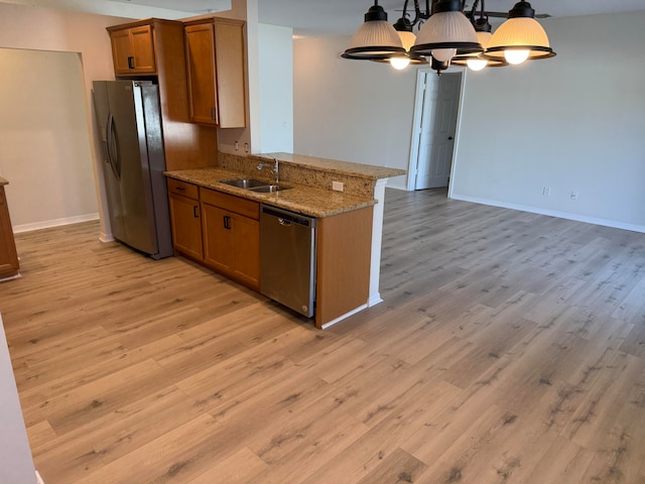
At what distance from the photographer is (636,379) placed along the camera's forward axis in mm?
2666

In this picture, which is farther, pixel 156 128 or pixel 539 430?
pixel 156 128

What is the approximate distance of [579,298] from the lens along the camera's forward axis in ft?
12.3

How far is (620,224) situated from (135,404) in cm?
620

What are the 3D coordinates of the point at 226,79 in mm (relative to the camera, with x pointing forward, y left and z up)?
(3865, 849, 1435)

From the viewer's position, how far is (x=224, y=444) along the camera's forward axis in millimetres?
2092

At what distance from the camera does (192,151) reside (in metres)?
4.41

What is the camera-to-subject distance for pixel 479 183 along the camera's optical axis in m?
7.08

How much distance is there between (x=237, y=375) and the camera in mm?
2607

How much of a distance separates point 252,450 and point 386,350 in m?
1.17

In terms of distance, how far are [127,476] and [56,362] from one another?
45.5 inches

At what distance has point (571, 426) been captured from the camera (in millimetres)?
2264

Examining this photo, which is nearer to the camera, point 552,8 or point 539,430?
point 539,430

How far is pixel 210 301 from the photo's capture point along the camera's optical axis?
3523 millimetres

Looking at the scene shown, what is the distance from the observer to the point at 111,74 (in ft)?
14.8

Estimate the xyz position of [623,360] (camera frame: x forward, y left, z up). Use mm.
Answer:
(2861, -1964, -773)

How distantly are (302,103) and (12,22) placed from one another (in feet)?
19.5

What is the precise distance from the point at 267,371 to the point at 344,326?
76 cm

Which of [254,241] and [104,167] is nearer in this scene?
[254,241]

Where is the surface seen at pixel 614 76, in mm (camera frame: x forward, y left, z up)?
(5500, -3661, 2080)

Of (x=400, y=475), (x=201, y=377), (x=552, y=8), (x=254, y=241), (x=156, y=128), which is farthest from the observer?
(x=552, y=8)

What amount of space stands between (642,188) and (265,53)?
5.79 m

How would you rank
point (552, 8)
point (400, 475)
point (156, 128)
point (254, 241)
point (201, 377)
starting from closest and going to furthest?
point (400, 475) < point (201, 377) < point (254, 241) < point (156, 128) < point (552, 8)
